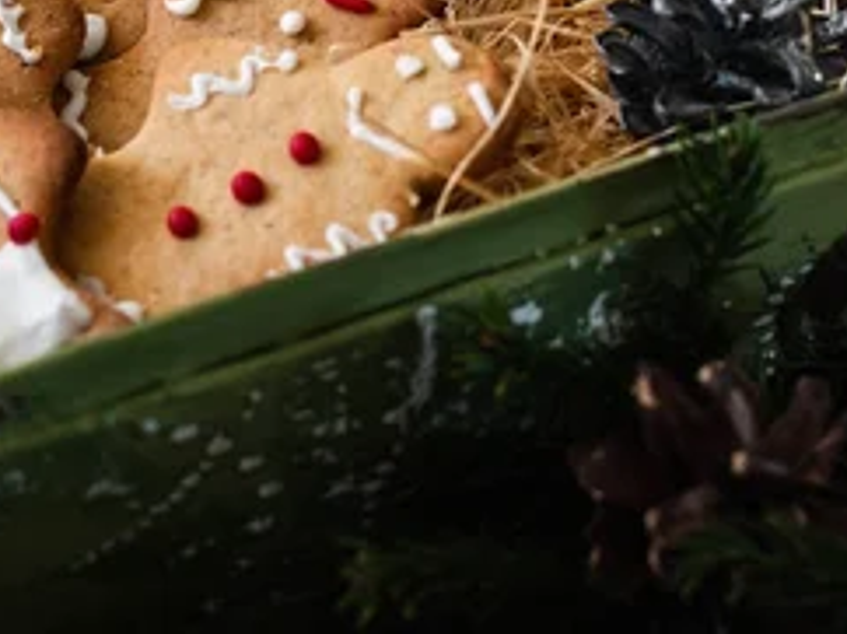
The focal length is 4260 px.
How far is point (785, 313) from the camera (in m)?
0.77
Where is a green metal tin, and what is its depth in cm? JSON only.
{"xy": [78, 422], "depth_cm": 70.6}
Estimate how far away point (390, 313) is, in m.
0.72
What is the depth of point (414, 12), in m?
0.79
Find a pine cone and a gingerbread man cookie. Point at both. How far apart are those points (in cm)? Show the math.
Pine cone: at (712, 467), depth ≈ 69.9 cm
Gingerbread man cookie: at (281, 162), depth ≈ 75.7 cm
Gap in the image plane ≈ 8.2 cm
Depth gap = 75.7 - 69.9 = 5.8 cm
Total distance = sqrt(gap in the image plane^2 + depth gap^2) = sqrt(8.2^2 + 5.8^2) = 10.0 cm
